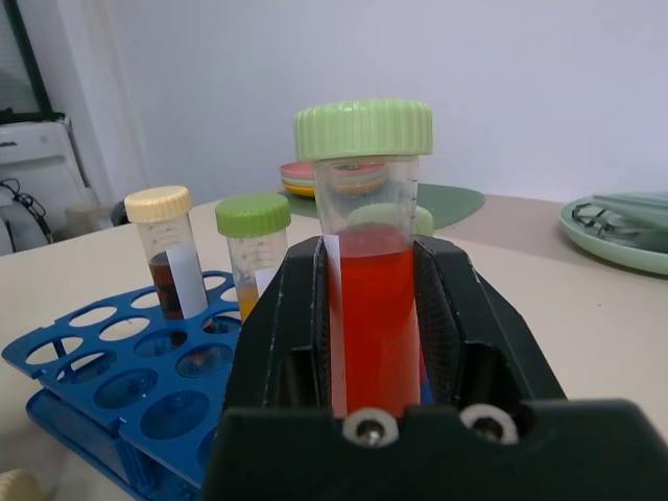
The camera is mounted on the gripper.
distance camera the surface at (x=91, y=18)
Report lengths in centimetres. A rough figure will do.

122 centimetres

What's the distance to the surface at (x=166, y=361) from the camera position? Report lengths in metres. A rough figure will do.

0.20 metres

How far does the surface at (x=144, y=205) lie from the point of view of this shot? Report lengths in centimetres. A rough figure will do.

20 centimetres

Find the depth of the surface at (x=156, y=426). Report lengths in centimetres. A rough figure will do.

16 centimetres

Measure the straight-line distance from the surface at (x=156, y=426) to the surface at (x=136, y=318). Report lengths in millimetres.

102 millimetres

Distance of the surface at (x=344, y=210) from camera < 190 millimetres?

yes

